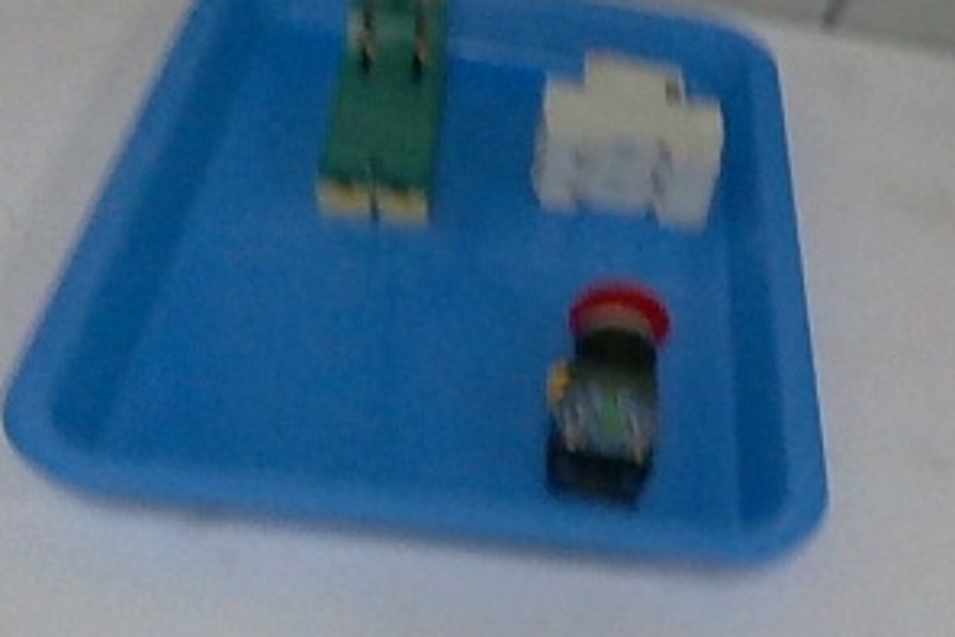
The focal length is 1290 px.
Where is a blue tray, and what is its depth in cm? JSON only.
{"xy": [239, 349], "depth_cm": 46.8}
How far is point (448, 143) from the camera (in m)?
0.571
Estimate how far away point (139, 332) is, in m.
0.460
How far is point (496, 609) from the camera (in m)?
0.417
